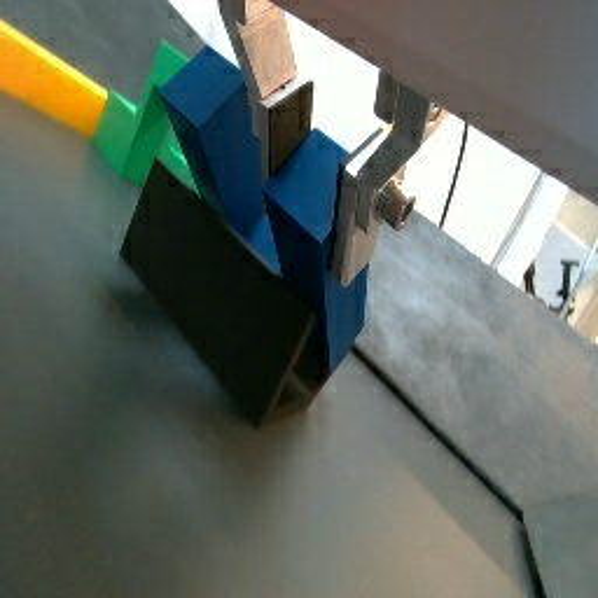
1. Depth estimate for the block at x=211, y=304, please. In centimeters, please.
18 centimetres
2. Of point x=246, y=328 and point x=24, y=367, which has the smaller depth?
Point x=24, y=367
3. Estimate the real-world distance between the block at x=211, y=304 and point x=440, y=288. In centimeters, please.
33 centimetres
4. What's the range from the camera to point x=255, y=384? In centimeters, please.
17 centimetres
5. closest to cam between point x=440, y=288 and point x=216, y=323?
Point x=216, y=323
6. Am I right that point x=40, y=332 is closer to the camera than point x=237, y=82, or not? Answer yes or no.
Yes
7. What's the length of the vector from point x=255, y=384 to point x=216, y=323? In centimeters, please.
3 centimetres
